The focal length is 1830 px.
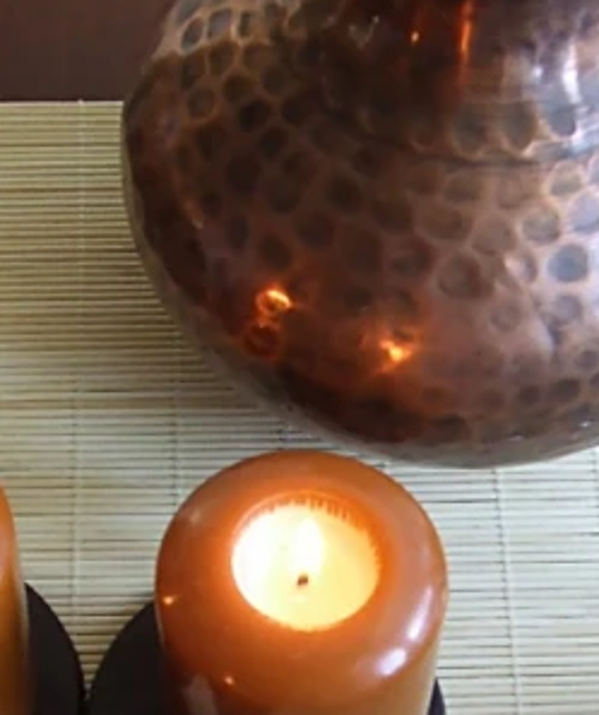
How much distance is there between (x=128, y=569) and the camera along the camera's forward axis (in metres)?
0.53

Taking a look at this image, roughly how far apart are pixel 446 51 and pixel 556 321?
0.23 ft

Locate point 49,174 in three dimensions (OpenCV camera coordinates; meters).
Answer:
(-0.08, -0.06, 0.61)

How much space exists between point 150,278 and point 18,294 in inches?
3.8

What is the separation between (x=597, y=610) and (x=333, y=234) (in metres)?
0.15

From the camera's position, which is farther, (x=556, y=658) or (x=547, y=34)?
(x=556, y=658)

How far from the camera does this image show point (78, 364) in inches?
22.4

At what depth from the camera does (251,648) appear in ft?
1.38

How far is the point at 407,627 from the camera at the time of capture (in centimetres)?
42

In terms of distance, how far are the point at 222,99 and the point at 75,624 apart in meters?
0.15

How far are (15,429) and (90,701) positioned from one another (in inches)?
3.8

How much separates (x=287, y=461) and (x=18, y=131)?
0.71ft

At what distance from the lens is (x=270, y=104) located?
0.46 metres

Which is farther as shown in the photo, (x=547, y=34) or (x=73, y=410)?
(x=73, y=410)

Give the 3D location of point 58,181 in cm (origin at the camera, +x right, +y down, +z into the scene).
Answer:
(-8, -6, 61)

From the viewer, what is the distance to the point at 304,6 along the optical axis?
461 millimetres

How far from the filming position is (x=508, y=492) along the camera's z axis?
0.55m

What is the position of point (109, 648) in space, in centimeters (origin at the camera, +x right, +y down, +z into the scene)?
(-5, 8, 51)

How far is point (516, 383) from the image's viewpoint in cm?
46

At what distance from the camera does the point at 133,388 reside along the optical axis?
0.57 m
